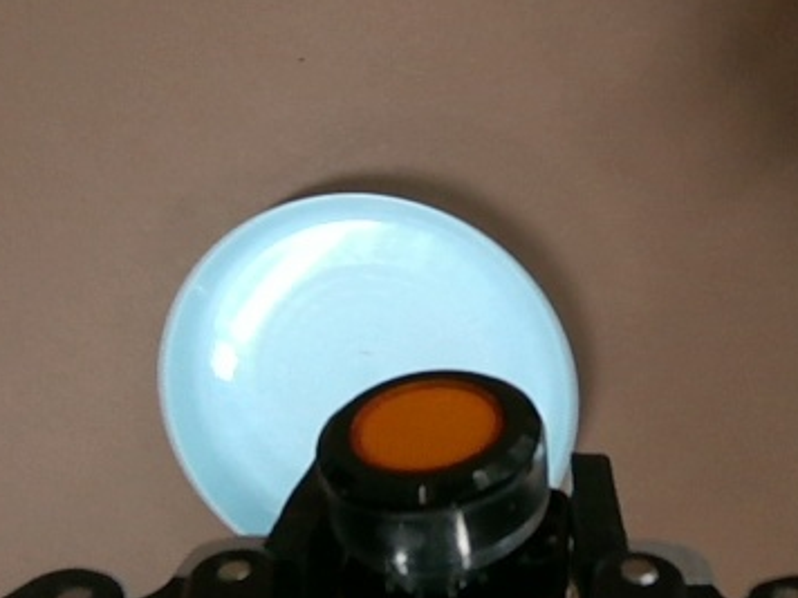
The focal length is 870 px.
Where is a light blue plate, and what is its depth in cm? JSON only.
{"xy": [335, 294], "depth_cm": 38.7}
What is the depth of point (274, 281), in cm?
38.6
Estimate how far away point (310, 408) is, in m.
0.398
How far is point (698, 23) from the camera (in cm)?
36.1
